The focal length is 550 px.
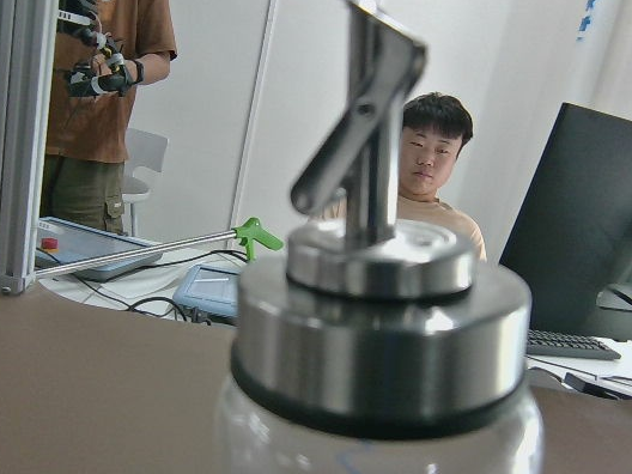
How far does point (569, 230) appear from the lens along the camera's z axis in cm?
77.2

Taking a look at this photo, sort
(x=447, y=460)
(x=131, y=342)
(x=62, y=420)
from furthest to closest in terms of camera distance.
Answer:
(x=131, y=342) → (x=62, y=420) → (x=447, y=460)

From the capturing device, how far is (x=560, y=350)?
45.14 inches

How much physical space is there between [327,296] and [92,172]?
64.08 inches

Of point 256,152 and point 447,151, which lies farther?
point 256,152

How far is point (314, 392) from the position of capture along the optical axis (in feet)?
0.586

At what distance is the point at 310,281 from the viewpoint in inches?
7.87

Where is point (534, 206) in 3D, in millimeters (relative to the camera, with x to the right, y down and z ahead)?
(293, -41, 747)

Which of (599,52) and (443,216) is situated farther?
(599,52)

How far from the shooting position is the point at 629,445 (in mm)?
594

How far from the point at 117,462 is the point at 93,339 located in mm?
203

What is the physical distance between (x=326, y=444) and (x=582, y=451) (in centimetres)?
49.0

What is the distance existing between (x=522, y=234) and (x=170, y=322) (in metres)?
0.478

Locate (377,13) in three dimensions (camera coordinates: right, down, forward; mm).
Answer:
(21, -76, 192)

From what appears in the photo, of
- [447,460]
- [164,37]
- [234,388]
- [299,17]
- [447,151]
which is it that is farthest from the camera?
[299,17]

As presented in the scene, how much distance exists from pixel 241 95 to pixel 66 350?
2076 millimetres

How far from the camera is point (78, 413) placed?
1.450ft

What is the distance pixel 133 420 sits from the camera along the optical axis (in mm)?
449

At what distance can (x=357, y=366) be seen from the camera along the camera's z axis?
17.5 centimetres

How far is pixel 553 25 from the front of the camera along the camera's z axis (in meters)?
2.480

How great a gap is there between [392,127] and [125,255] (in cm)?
90.5

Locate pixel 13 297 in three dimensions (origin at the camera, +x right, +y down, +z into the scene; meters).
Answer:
(-0.338, 0.068, 0.613)
